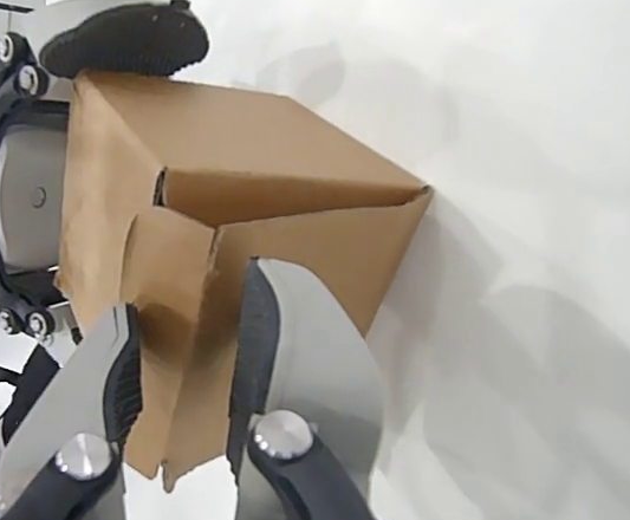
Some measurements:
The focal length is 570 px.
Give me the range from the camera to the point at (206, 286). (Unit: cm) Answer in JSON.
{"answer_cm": 12.1}
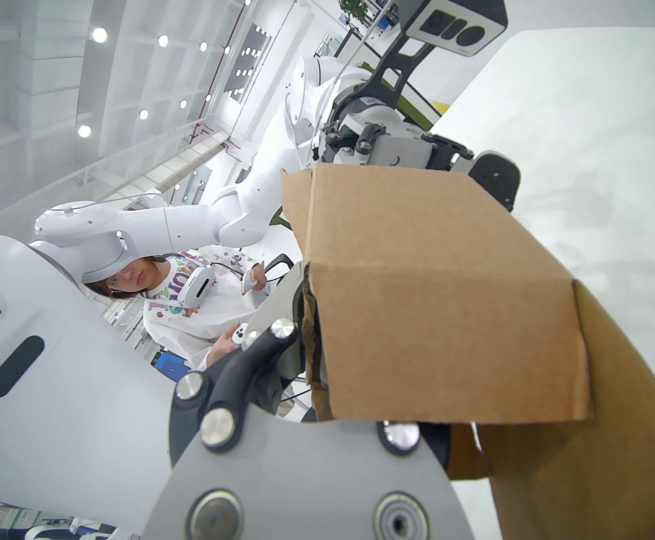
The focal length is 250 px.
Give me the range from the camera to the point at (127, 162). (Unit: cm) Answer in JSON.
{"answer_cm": 473.0}
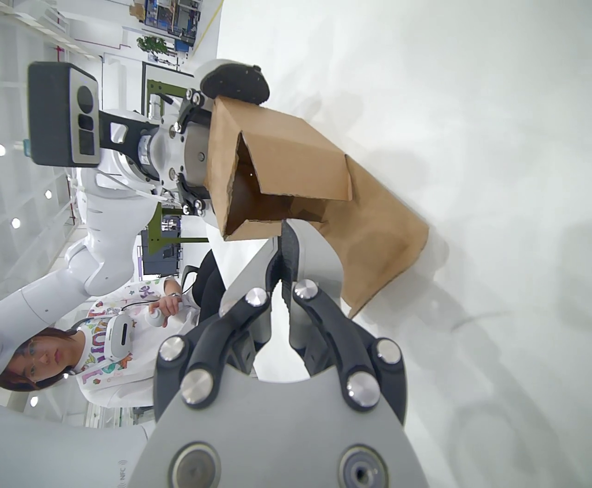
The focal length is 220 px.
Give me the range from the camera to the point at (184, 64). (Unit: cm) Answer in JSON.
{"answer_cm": 389.1}
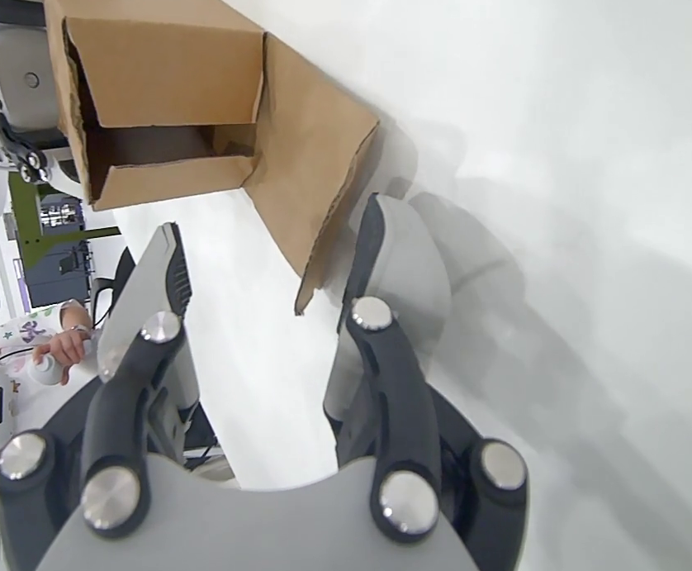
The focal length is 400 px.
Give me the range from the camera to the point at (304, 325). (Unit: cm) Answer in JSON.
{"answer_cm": 18.7}
